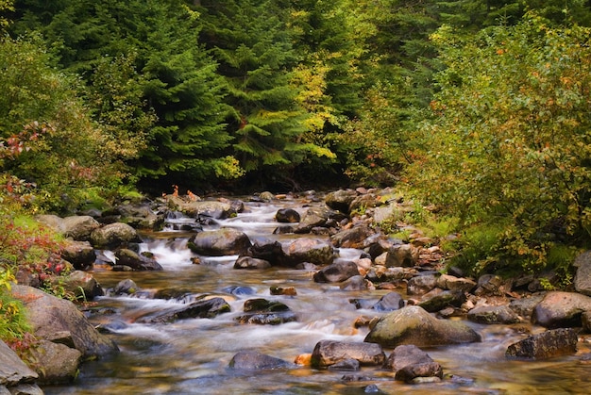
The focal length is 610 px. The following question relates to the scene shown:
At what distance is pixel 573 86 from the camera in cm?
978

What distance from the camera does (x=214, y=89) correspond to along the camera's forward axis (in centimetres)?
2519

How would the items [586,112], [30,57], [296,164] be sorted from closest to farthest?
[586,112] < [30,57] < [296,164]

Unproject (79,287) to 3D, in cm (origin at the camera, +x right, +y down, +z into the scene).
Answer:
(-354, 147, 1001)

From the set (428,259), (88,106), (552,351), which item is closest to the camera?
(552,351)

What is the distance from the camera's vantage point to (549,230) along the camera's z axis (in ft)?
35.2

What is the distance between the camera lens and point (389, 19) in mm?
38312

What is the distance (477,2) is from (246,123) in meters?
11.5

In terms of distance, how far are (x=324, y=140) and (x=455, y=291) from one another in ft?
73.0

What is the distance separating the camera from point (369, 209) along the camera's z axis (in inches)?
770

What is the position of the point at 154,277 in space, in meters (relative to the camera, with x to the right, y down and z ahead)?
(-2.93, 1.66, 12.66)

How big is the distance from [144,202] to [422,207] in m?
10.7

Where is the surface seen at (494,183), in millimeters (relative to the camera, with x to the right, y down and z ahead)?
(3282, -234, 10086)

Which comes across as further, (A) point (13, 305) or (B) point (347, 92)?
(B) point (347, 92)

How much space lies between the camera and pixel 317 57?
107ft

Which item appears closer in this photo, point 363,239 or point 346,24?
point 363,239

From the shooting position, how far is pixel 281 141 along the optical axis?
29234 mm

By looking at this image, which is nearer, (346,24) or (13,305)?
(13,305)

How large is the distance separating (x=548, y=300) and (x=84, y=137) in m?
12.4

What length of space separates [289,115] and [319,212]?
361 inches

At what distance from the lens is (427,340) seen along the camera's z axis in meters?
8.30

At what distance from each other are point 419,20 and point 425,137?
1632 cm

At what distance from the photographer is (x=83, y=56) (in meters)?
24.2
